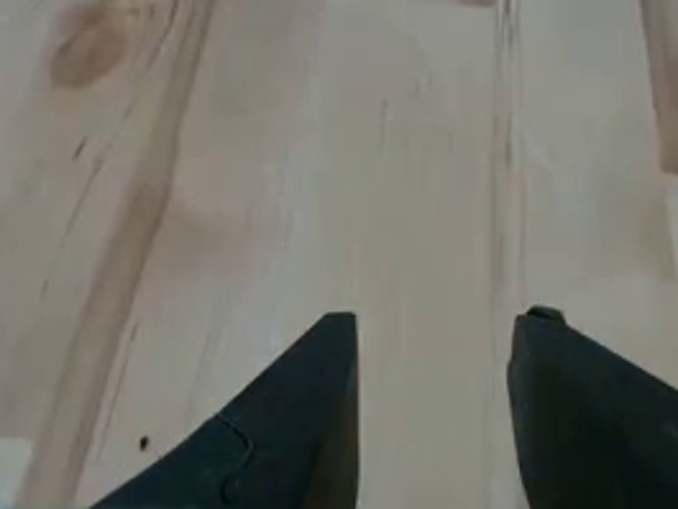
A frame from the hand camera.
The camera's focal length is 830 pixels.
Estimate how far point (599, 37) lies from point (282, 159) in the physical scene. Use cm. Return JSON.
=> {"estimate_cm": 10.2}
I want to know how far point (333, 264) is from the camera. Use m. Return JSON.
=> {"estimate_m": 0.188}
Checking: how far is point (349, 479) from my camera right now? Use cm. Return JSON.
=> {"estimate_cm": 9.0}
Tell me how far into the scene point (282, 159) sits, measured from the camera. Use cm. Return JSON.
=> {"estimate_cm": 20.4}
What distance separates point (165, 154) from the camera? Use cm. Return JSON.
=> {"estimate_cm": 20.4}
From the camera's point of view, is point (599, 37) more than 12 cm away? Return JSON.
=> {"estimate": true}
